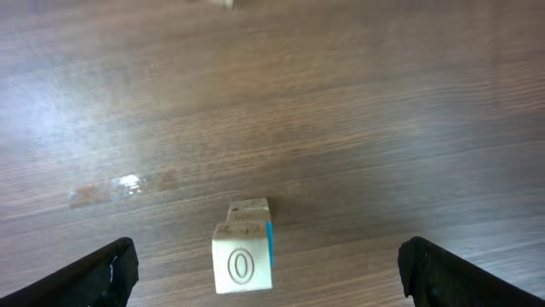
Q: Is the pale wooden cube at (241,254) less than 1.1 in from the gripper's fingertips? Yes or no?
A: No.
